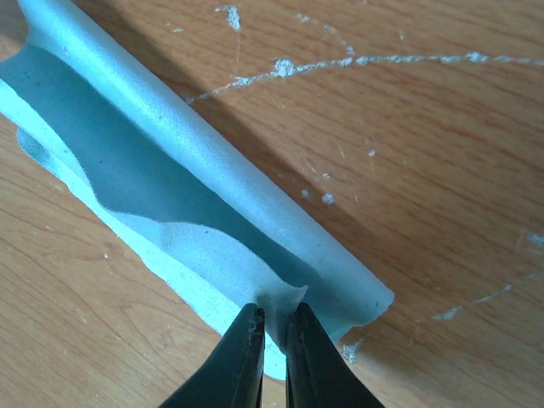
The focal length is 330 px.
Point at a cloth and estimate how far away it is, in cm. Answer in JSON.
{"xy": [171, 170], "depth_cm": 9.7}
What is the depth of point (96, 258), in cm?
13.1
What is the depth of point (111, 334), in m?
0.136
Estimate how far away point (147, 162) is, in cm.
9.6
